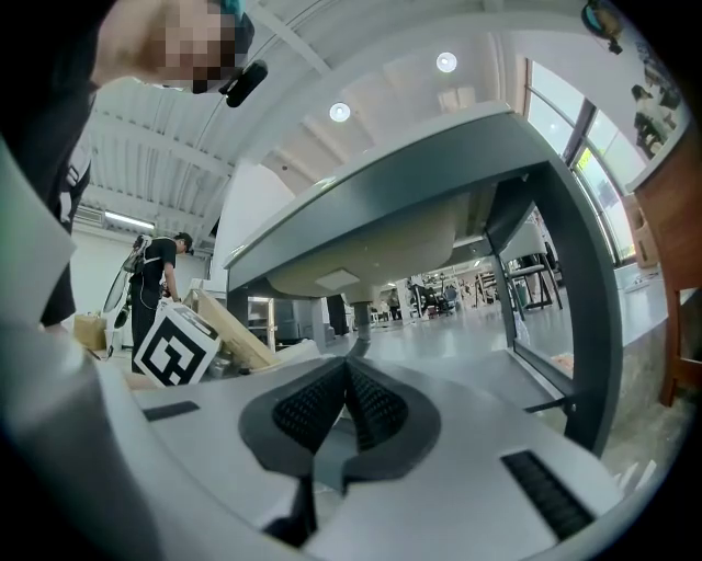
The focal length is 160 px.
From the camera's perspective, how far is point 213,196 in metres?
2.251

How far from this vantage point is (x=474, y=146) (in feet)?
0.374

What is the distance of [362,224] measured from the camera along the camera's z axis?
0.583 feet

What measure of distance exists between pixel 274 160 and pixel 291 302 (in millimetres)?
5490

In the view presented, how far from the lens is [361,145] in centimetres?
445.0

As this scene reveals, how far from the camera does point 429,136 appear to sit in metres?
0.139

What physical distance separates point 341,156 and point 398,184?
6.111m

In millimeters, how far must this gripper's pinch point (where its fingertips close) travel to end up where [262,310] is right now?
1012

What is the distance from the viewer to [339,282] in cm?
32.8

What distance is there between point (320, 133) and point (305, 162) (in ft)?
3.821

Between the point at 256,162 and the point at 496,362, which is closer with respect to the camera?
the point at 496,362

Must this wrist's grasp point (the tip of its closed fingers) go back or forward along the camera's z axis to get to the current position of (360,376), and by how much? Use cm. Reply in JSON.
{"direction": "back", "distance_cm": 2.1}

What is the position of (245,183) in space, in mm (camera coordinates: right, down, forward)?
(-1294, -1150, 1641)

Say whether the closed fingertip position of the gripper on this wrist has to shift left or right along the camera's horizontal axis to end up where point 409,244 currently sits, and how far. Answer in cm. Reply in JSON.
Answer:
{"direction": "right", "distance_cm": 9.3}

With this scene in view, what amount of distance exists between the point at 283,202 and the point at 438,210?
365.3 centimetres

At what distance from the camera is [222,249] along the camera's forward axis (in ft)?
4.280

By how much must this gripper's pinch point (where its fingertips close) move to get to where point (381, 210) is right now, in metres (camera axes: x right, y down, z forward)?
(0.037, -0.125, 0.060)

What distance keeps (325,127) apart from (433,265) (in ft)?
18.459

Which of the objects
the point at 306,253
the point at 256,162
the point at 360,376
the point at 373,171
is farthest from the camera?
the point at 256,162

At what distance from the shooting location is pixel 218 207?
2350 millimetres

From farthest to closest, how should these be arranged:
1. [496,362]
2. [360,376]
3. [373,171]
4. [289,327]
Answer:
[289,327], [496,362], [373,171], [360,376]

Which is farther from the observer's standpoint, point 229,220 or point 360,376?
point 229,220

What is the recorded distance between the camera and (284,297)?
0.537 m

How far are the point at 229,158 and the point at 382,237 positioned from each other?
9.572ft

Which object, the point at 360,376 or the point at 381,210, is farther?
the point at 381,210

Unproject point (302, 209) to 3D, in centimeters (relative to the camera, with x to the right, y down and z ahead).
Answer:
(-7.7, -10.6, 24.0)

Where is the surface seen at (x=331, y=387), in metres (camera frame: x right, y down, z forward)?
(-0.012, 0.065, 0.088)
